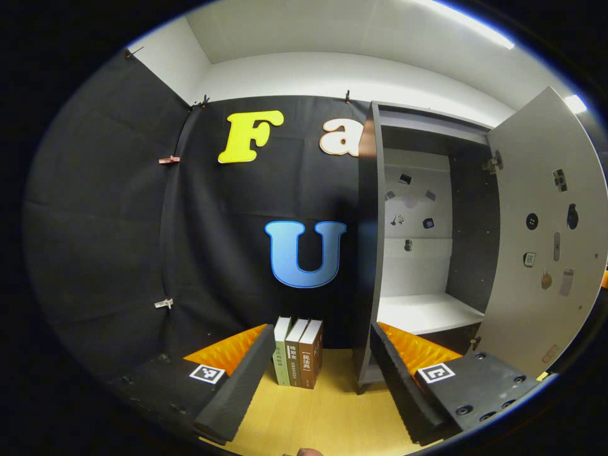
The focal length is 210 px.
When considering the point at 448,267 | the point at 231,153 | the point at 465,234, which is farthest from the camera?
the point at 231,153

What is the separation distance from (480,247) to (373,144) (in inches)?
19.07

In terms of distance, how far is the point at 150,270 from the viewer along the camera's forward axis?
67.4 centimetres

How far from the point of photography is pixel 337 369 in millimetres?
603

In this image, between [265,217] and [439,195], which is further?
[265,217]

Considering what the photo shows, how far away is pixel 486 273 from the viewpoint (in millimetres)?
402

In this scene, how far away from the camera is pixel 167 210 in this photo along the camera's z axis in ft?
2.551

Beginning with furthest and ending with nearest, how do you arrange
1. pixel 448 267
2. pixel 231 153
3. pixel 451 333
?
1. pixel 231 153
2. pixel 448 267
3. pixel 451 333

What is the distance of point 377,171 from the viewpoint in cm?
38.7

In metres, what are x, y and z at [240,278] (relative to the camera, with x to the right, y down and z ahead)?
(-0.283, 0.254, 0.844)

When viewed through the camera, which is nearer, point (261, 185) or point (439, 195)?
point (439, 195)

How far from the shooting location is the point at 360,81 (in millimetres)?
860

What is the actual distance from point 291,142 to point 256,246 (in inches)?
21.88

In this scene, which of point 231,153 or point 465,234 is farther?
point 231,153

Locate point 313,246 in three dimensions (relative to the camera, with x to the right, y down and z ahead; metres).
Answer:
(0.038, 0.090, 0.853)

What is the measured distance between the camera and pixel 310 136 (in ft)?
2.815

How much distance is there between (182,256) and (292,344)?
2.112ft

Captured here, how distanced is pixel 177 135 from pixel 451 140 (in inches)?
46.73

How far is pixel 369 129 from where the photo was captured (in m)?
0.454

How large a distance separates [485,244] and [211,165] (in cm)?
113.6

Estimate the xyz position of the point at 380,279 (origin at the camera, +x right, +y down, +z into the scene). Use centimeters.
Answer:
(16.0, 12.3, 39.0)

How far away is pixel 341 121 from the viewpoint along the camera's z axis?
2.818ft

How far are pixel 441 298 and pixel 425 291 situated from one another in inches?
3.53
